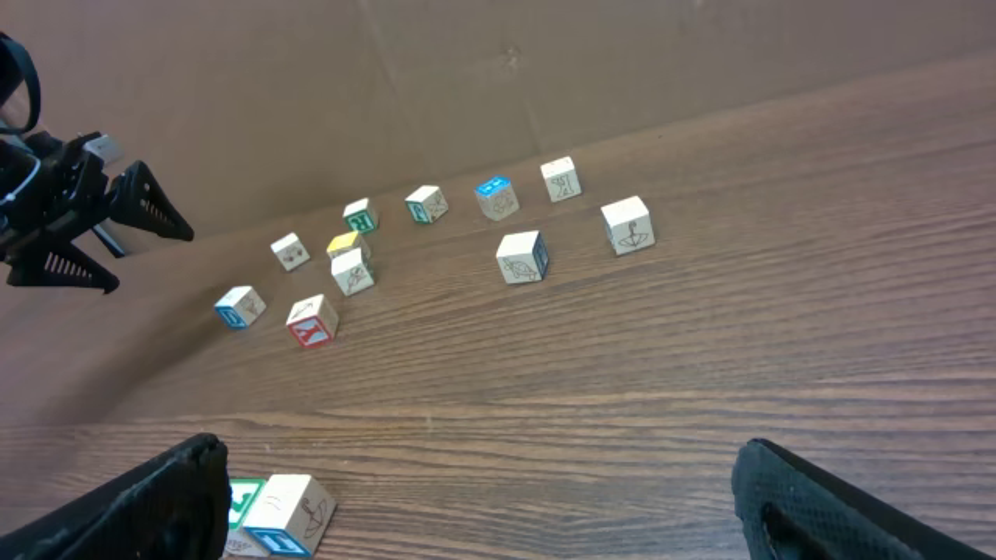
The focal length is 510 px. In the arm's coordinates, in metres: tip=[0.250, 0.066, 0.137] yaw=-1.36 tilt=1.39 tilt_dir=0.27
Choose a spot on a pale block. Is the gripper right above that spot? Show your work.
Pale block: at (288, 518)
Where the gripper would land: below the picture
Offset right in the picture ≈ -0.155 m
Offset up in the picture ≈ 0.080 m
Picture right, in the arm's axes = (cos(yaw), sin(yaw)) = (cos(-1.36), sin(-1.36)) = (0.209, -0.978)
Picture up, in the arm's axes = (-sin(yaw), cos(yaw)) = (0.978, 0.209)
Move = offset right × picture right + offset up × picture up = -0.155 × (0.209, -0.978) + 0.080 × (0.978, 0.209) = (0.046, 0.168) m
New position = tip + move = (0.250, 0.066) + (0.046, 0.168) = (0.296, 0.234) m
Distance to move = √(0.046² + 0.168²) = 0.174 m
Lined up (within 0.02 m)? 0.174 ≥ 0.02, so no
